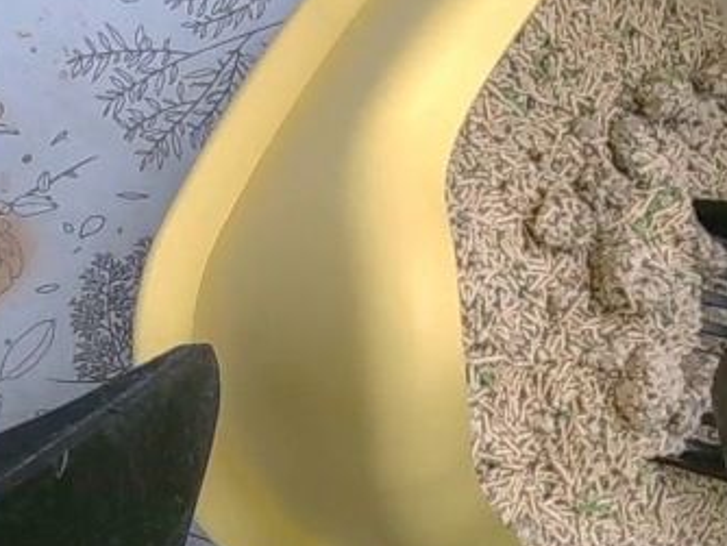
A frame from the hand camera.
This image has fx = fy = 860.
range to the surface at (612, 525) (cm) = 29.7
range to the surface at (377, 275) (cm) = 14.0
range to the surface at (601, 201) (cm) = 30.4
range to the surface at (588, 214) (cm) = 30.1
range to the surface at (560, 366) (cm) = 29.3
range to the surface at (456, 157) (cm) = 27.0
